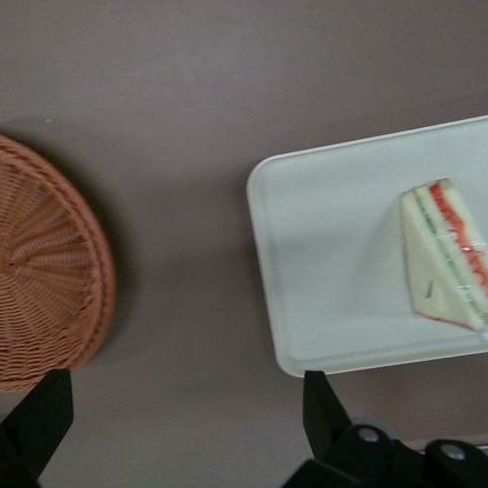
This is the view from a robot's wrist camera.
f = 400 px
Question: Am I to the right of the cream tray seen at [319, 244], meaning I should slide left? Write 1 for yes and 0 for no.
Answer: 0

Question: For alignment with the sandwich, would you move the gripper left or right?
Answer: right

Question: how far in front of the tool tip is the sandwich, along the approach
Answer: approx. 19.7 cm

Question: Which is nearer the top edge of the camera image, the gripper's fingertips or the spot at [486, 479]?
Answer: the gripper's fingertips

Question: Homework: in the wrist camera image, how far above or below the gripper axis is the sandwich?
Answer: up by 0.4 cm

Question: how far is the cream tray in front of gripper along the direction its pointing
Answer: approx. 26.9 cm

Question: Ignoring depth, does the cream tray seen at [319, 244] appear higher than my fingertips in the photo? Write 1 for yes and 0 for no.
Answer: 1

